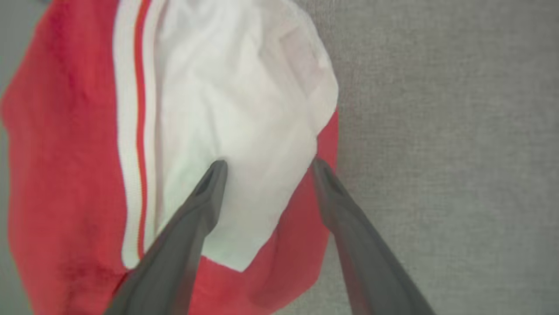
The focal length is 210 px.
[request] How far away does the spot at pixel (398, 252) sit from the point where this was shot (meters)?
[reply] Around 0.126 m
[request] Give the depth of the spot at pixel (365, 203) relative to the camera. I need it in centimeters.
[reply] Around 12.7 cm
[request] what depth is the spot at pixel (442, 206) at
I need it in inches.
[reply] Around 4.7 in
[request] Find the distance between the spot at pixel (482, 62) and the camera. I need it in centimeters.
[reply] Around 11.1 cm
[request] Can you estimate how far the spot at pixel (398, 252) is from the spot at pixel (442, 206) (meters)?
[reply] Around 0.037 m
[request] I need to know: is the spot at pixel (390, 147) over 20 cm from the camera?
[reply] Nope
